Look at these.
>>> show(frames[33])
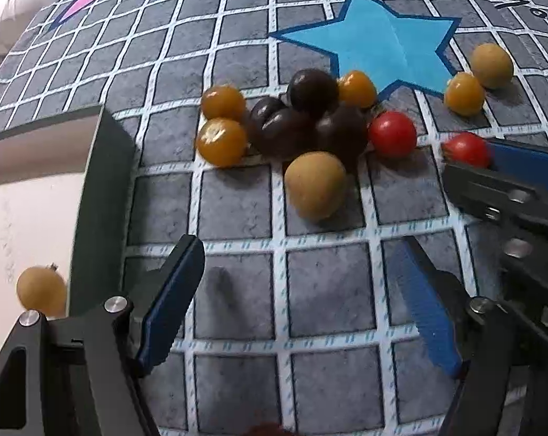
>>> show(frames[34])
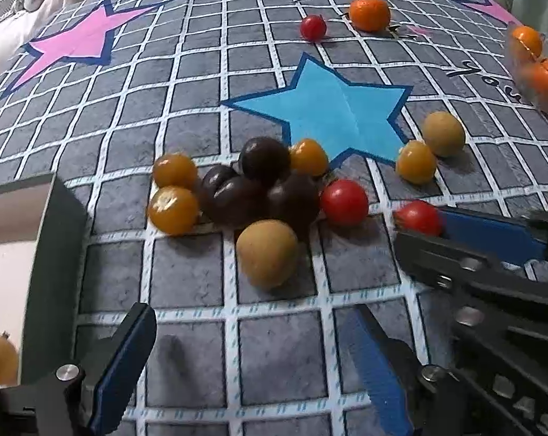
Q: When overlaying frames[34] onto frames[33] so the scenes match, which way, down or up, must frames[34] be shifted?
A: up
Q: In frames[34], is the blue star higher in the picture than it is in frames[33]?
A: no
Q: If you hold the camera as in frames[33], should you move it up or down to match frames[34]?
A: up
